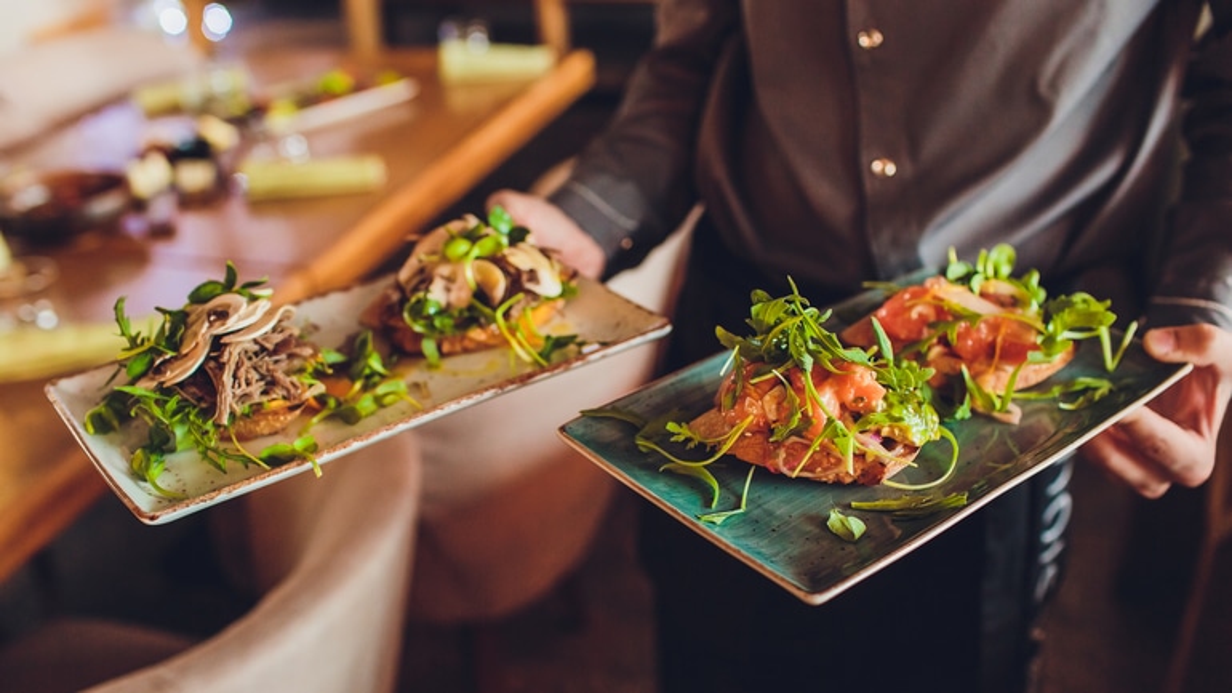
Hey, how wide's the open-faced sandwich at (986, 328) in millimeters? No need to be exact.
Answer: 87mm
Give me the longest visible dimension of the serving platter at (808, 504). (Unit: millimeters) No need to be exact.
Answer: 304mm
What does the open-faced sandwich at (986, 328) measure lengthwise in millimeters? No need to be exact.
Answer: 154mm
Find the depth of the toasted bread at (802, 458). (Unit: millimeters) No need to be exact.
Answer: 793mm
